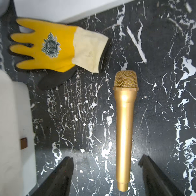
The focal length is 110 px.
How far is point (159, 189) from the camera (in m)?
0.063
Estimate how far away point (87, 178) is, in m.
0.272
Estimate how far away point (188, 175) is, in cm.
23.1
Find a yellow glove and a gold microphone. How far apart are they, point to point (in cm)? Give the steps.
Yellow glove: pixel (50, 49), depth: about 23.6 cm
Gold microphone: pixel (124, 126), depth: about 21.1 cm
Gap in the image plane: about 21.7 cm
Depth gap = 23.6 - 21.1 = 2.5 cm
Distance = sqrt(gap in the image plane^2 + depth gap^2) = sqrt(21.7^2 + 2.5^2) = 21.8 cm
